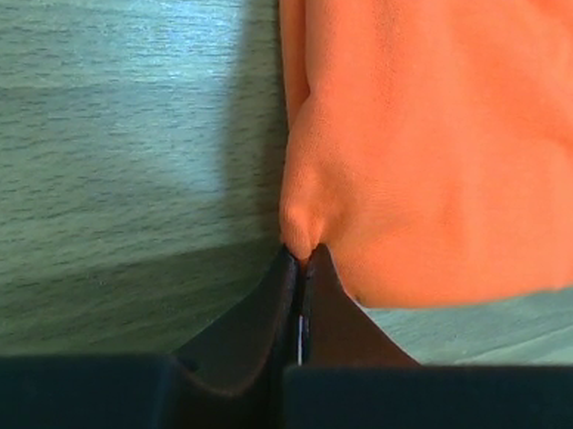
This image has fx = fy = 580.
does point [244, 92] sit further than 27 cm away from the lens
No.
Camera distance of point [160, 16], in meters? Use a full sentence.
Relative to the camera, point [160, 16] sits at a depth of 0.123 m.
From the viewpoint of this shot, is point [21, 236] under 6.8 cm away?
No.
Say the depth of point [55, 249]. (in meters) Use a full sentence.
Relative to the camera, point [55, 249] sits at a depth of 0.124 m.
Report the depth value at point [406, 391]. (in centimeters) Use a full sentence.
In camera coordinates, point [406, 391] has a depth of 3.2 cm.
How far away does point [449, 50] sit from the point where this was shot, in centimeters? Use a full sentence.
Point [449, 50] lies at roughly 15.1 cm from the camera.
